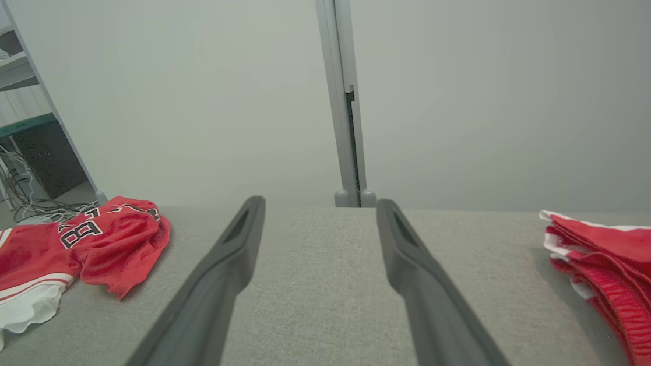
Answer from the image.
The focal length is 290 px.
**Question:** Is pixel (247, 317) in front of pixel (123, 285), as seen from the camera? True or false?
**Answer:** True

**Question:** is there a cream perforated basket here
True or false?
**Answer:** False

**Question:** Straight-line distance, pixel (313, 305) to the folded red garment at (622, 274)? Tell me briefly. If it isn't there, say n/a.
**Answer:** The distance is about 9.1 inches.

